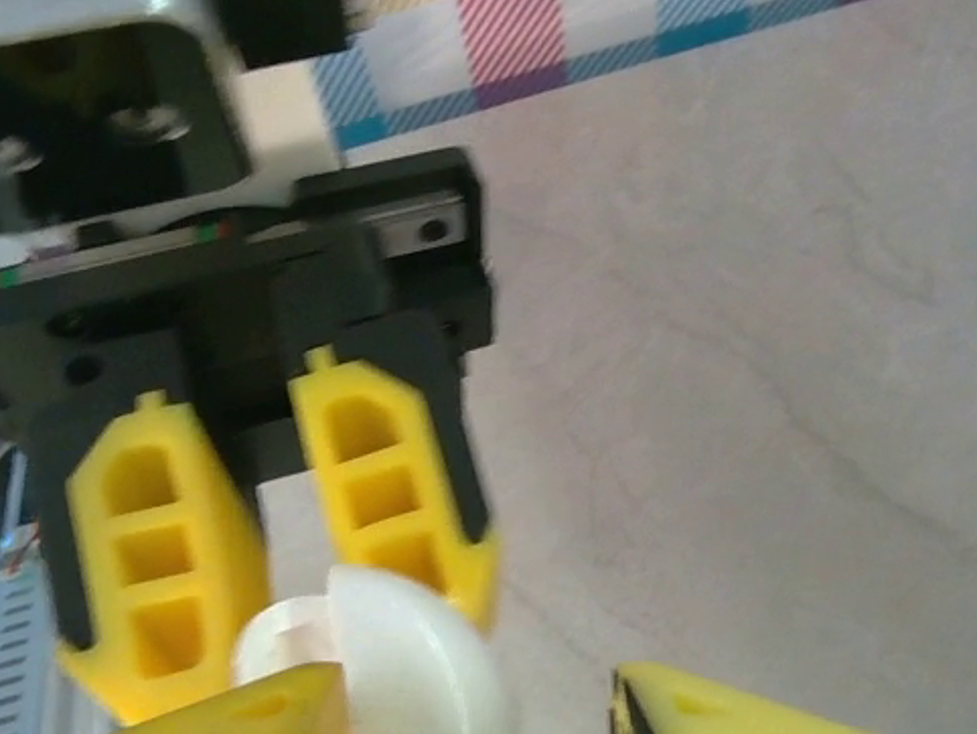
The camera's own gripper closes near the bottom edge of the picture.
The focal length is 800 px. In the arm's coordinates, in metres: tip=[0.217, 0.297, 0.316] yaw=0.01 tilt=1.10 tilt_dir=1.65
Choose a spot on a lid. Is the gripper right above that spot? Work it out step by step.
Lid: pixel (420, 726)
Spot straight below the gripper: (479, 704)
Error right in the image ≈ -0.006 m
Error up in the image ≈ -0.003 m
Image right, in the arm's axes = (cos(yaw), sin(yaw)) = (cos(0.01), sin(0.01)) = (1.000, 0.010)
Image up, in the arm's axes = (-sin(yaw), cos(yaw)) = (-0.010, 1.000)
Move = error right · image right + error up · image up = -0.006 · (1.000, 0.010) + (-0.003) · (-0.010, 1.000) = (-0.006, -0.003) m
Target = tip + move = (0.217, 0.297) + (-0.006, -0.003) = (0.211, 0.294) m
Distance to move = √((-0.006)² + (-0.003)²) = 0.007 m
Lined up (within 0.02 m)? 0.007 < 0.02, so yes
